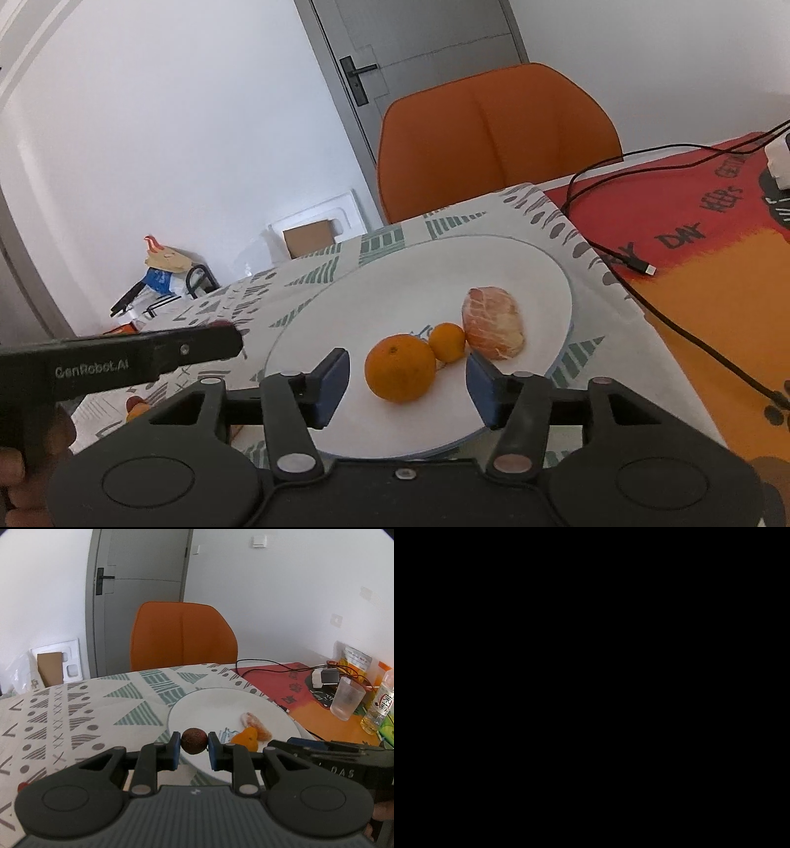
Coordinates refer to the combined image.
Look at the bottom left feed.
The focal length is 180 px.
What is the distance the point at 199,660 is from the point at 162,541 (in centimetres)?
126.7

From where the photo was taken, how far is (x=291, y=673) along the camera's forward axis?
605 mm

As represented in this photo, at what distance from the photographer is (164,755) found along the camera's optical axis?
0.319ft

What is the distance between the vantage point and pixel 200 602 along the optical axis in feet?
4.498

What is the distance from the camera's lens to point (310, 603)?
647mm

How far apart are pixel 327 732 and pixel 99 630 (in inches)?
63.12

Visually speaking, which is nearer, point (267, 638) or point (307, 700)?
point (307, 700)

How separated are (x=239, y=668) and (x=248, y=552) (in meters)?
0.854

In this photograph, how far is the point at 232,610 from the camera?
1100 millimetres

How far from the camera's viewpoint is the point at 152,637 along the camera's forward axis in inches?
24.47

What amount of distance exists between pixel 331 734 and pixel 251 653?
0.793 metres

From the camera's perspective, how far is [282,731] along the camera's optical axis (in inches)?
10.99

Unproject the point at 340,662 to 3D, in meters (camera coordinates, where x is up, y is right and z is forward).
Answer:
(0.126, 0.596, 0.570)

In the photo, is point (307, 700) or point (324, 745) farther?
point (307, 700)

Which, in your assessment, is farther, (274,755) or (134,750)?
(134,750)

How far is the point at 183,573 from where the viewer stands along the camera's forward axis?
1.421 metres

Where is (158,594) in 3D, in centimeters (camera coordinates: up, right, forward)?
(87.1, -32.5, 142.8)
